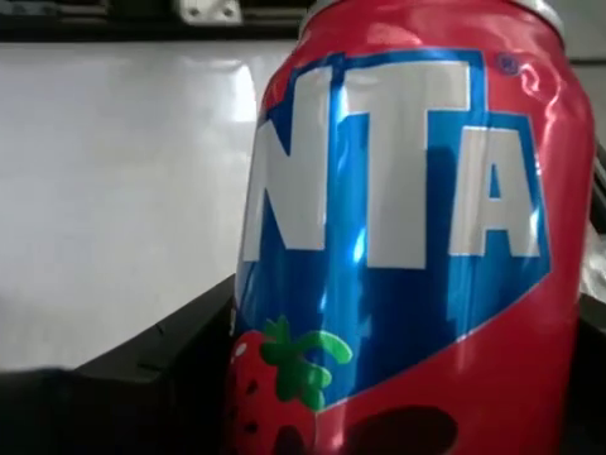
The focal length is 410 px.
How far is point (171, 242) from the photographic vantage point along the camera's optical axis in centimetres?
29.4

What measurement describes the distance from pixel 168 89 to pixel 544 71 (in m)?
0.35

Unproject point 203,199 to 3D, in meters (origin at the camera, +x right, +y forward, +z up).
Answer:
(-0.073, 0.315, 0.021)

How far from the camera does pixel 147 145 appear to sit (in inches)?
13.12

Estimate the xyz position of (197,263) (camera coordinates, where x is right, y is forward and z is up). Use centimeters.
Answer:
(-7.2, 28.9, -2.5)

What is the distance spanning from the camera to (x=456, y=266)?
5.6 centimetres

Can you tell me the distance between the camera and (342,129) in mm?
63

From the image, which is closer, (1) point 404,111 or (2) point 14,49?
(1) point 404,111

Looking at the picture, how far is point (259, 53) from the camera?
0.41 m

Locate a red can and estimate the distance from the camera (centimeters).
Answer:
[413,240], 5.8 centimeters

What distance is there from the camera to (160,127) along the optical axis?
1.127 ft

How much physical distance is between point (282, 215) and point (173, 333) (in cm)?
2.9

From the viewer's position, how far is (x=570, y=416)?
2.86 inches

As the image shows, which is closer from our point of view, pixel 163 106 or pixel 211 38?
pixel 163 106

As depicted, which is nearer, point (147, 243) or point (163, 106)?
point (147, 243)

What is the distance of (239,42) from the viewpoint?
0.41 m

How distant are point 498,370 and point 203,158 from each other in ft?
1.01
